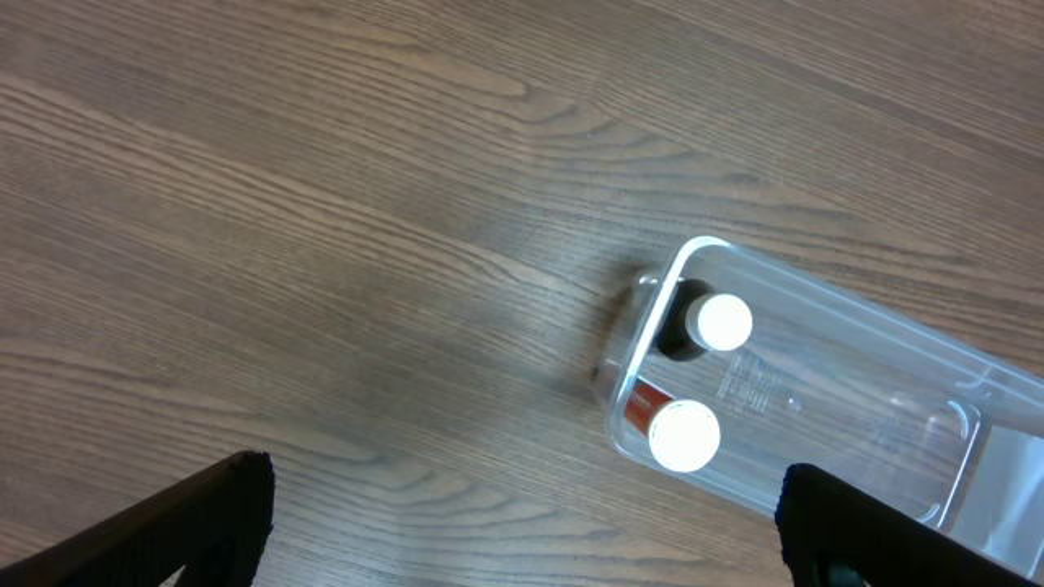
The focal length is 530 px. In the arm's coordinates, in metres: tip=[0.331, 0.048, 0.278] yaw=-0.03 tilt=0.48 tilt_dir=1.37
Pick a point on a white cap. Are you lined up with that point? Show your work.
White cap: at (682, 426)
Where the gripper would land: (485, 348)
Error right in the image ≈ 0.090 m
Error up in the image ≈ -0.023 m
Image right, in the arm's axes = (cos(yaw), sin(yaw)) = (cos(-0.03), sin(-0.03)) = (1.000, -0.030)
Image up, in the arm's axes = (-sin(yaw), cos(yaw)) = (0.030, 1.000)
Move = error right × image right + error up × image up = 0.090 × (1.000, -0.030) + (-0.023) × (0.030, 1.000) = (0.089, -0.026) m
New position = tip + move = (0.331, 0.048) + (0.089, -0.026) = (0.420, 0.022) m
Distance to move = √(0.089² + (-0.026)²) = 0.093 m
Lined up (within 0.02 m)? 0.093 ≥ 0.02, so no
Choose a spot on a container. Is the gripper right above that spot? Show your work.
Container: at (850, 392)
Where the gripper would land: (485, 348)
Error right in the image ≈ 0.279 m
Error up in the image ≈ -0.032 m
Image right, in the arm's axes = (cos(yaw), sin(yaw)) = (cos(-0.03), sin(-0.03)) = (1.000, -0.030)
Image up, in the arm's axes = (-sin(yaw), cos(yaw)) = (0.030, 1.000)
Move = error right × image right + error up × image up = 0.279 × (1.000, -0.030) + (-0.032) × (0.030, 1.000) = (0.278, -0.040) m
New position = tip + move = (0.331, 0.048) + (0.278, -0.040) = (0.609, 0.008) m
Distance to move = √(0.278² + (-0.040)²) = 0.281 m
Lined up (within 0.02 m)? 0.281 ≥ 0.02, so no
